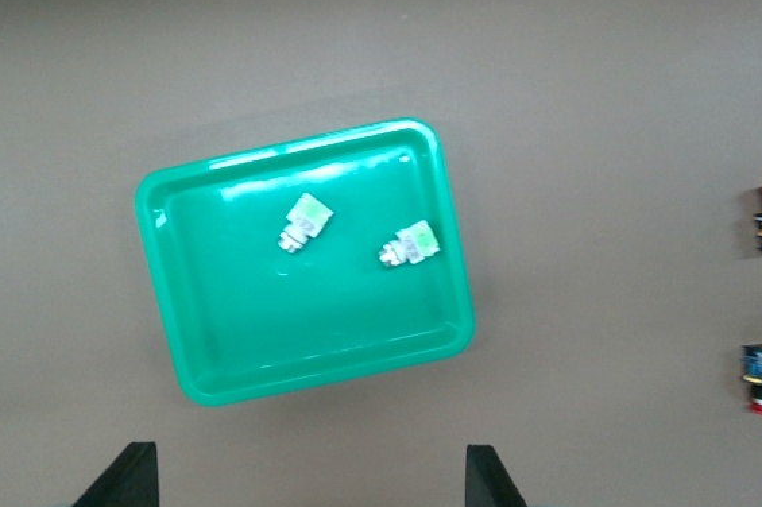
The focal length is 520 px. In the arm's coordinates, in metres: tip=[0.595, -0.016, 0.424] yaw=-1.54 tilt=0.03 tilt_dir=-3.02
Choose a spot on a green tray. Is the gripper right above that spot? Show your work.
Green tray: pixel (302, 332)
Where the gripper would land: (337, 268)
Gap right in the image ≈ -0.041 m
Gap up in the image ≈ -0.073 m
Image right, in the arm's axes = (cos(yaw), sin(yaw)) = (cos(-1.54), sin(-1.54)) = (0.031, -1.000)
Image up, in the arm's axes = (-sin(yaw), cos(yaw)) = (1.000, 0.031)
Move = gap right × image right + gap up × image up = -0.041 × (0.031, -1.000) + (-0.073) × (1.000, 0.031) = (-0.074, 0.039) m
Target = tip + move = (0.595, -0.016) + (-0.074, 0.039) = (0.521, 0.023) m
Length of the move = √((-0.074)² + 0.039²) = 0.084 m
Lined up (within 0.02 m)? 0.084 ≥ 0.02, so no
